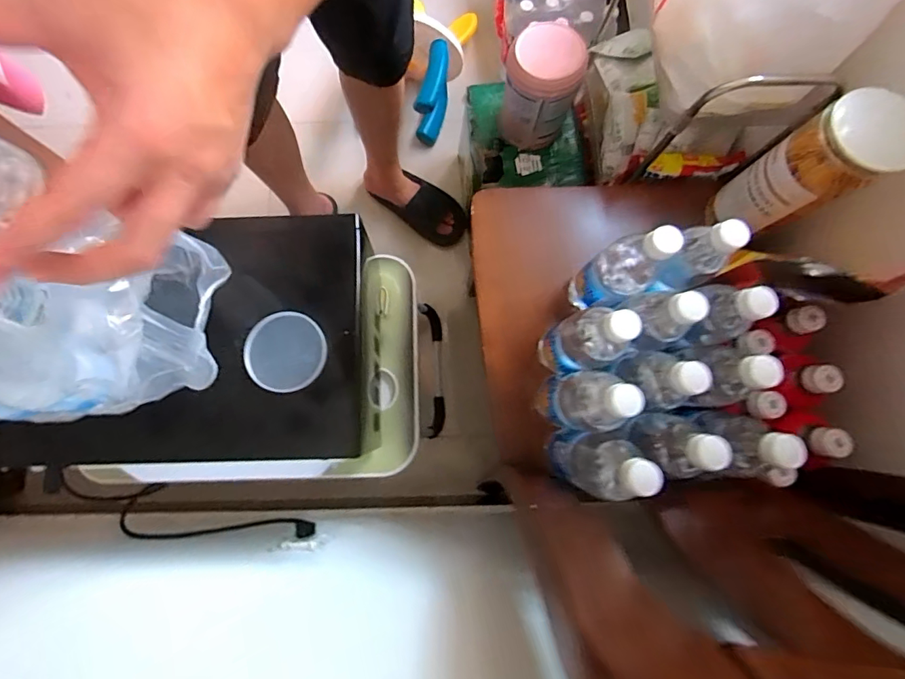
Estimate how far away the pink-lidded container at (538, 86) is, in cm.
86.3
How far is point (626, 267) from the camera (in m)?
0.569
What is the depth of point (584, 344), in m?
0.537
